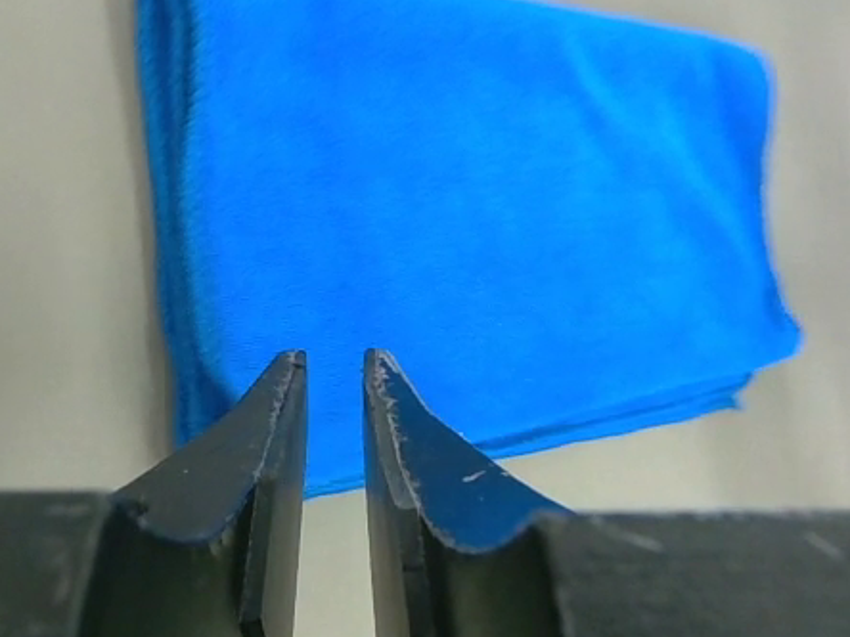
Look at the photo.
What is the current distance between the fingertips and the towel at 471,196?
1. 9.5 cm 2. 20.2 cm 3. 6.5 cm 4. 13.9 cm
Answer: 4
